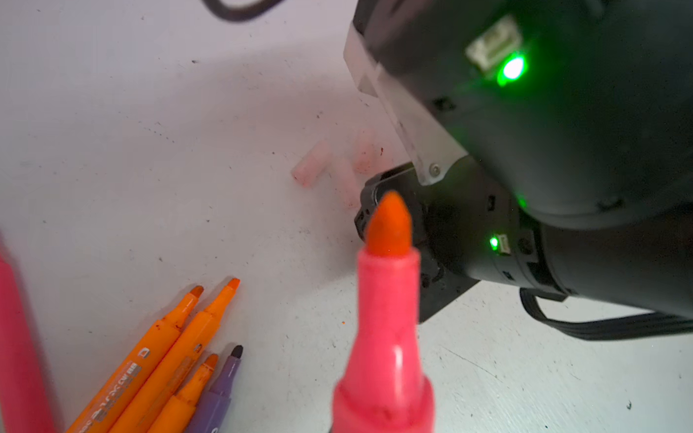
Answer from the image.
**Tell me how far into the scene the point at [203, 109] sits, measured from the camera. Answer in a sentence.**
I'd say 27.6 cm.

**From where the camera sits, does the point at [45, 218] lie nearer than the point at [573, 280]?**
No.

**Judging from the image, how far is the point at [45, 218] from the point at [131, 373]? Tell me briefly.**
~11.0 cm

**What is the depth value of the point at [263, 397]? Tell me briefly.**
19.8 cm from the camera.

